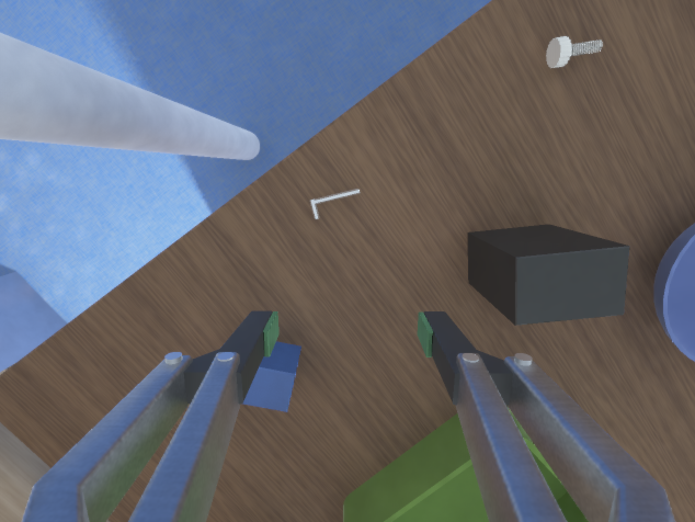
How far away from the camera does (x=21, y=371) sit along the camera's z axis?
329mm

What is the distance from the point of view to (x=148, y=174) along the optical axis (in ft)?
3.897

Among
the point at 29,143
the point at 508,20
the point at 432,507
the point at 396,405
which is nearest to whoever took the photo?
the point at 508,20

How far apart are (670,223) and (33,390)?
22.55 inches

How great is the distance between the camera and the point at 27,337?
115.9 centimetres

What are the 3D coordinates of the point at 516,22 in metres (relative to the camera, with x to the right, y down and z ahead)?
(0.123, -0.173, 0.266)

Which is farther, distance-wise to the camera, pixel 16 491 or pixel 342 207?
pixel 16 491

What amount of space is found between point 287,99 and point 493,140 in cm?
99.1

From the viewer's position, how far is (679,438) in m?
0.355

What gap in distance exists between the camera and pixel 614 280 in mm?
221

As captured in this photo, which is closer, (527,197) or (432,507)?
(527,197)

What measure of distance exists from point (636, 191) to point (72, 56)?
144.2 centimetres

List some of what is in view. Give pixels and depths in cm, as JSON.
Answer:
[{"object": "bin", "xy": [430, 475], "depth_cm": 31.3}, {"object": "hex key", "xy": [330, 197], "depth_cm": 29.1}, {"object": "bolt", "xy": [565, 49], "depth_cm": 25.3}, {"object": "block", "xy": [275, 378], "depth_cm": 28.1}, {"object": "box", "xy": [548, 273], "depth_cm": 22.0}]

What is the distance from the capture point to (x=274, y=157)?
117.9 centimetres

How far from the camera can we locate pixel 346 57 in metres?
1.111

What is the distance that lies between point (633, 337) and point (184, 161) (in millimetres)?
1216

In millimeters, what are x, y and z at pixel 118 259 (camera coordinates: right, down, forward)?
(-782, -6, 1255)

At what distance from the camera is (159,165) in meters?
1.181
